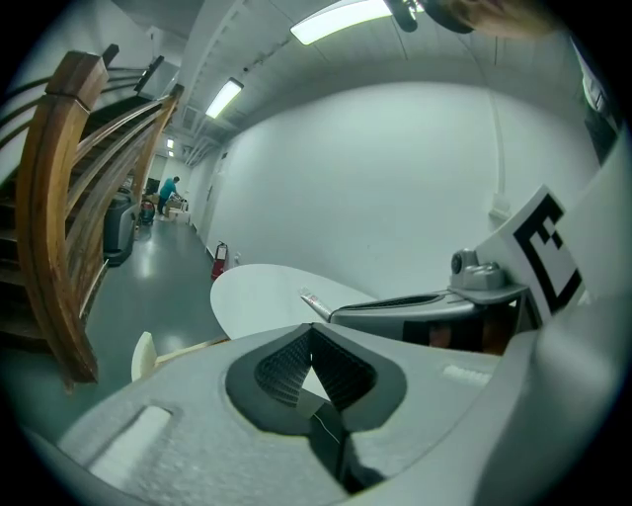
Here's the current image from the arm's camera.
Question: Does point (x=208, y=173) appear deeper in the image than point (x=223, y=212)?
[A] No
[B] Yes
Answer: B

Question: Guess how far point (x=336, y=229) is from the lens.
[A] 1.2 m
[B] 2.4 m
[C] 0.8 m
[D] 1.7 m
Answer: C

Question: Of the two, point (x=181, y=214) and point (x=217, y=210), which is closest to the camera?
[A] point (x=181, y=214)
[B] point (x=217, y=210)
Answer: B

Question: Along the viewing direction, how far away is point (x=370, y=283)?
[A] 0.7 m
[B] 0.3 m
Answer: A

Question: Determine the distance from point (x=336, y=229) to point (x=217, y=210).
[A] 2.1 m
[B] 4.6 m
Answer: A

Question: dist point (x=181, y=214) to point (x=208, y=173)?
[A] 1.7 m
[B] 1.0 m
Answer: A

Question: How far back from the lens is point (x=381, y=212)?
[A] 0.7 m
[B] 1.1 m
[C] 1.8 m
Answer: A

